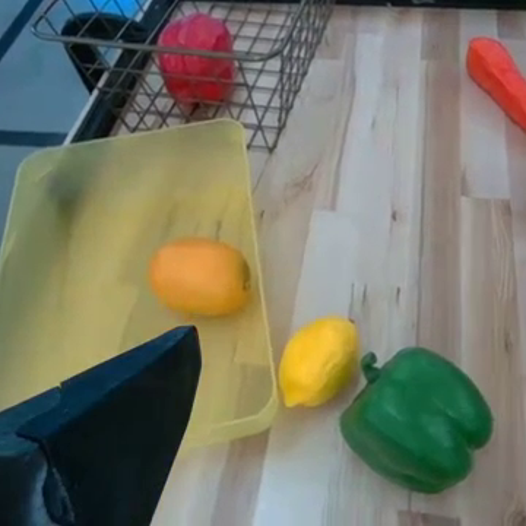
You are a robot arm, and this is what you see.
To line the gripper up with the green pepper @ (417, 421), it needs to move 4 centimetres to the right.
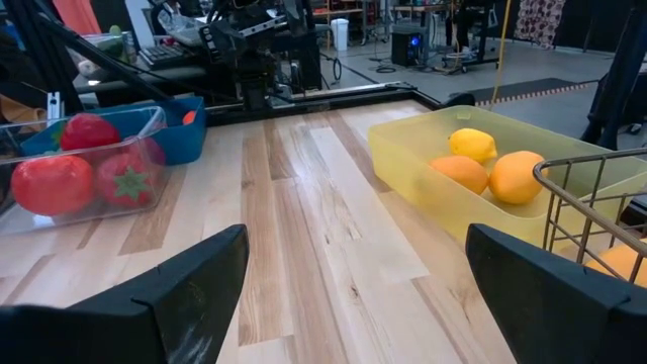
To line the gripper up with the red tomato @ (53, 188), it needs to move 34 centimetres to the left.
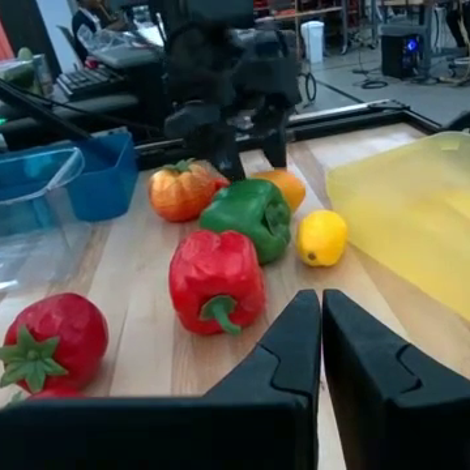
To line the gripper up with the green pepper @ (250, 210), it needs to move 4 centimetres to the left.
